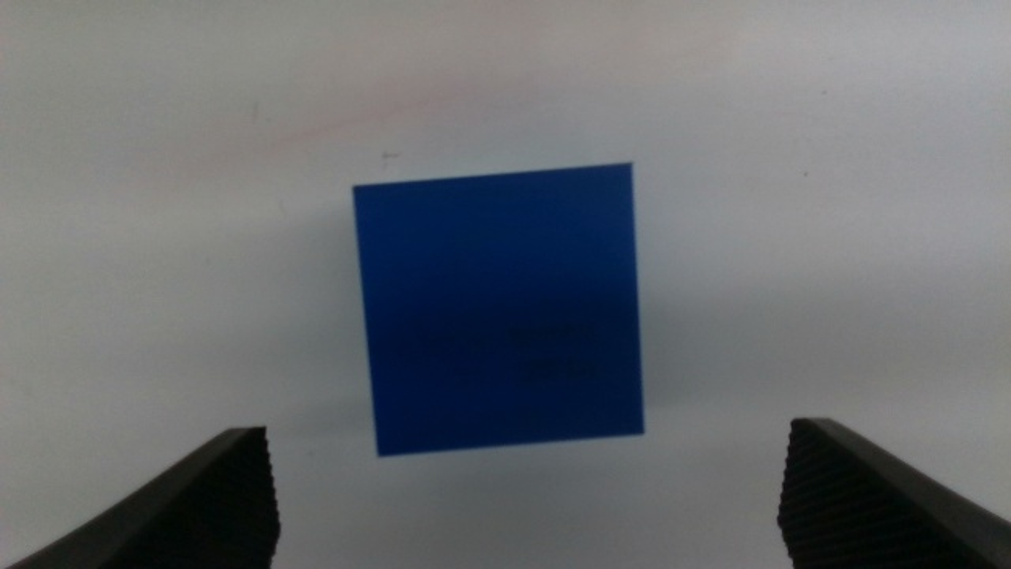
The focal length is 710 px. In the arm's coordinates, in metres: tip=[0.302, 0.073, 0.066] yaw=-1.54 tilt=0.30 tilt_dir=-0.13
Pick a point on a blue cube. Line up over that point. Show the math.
Blue cube: pixel (501, 308)
Spot straight below the gripper: (531, 454)
Offset right in the image ≈ -0.005 m
Offset up in the image ≈ 0.028 m
Image right, in the arm's axes = (cos(yaw), sin(yaw)) = (cos(-1.54), sin(-1.54)) = (0.031, -1.000)
Image up, in the arm's axes = (-sin(yaw), cos(yaw)) = (1.000, 0.031)
Move = offset right × image right + offset up × image up = -0.005 × (0.031, -1.000) + 0.028 × (1.000, 0.031) = (0.028, 0.006) m
New position = tip + move = (0.302, 0.073) + (0.028, 0.006) = (0.330, 0.079) m
Length of the move = √(0.028² + 0.006²) = 0.029 m
Lined up before the move (within 0.02 m)? 0.029 ≥ 0.02, so no
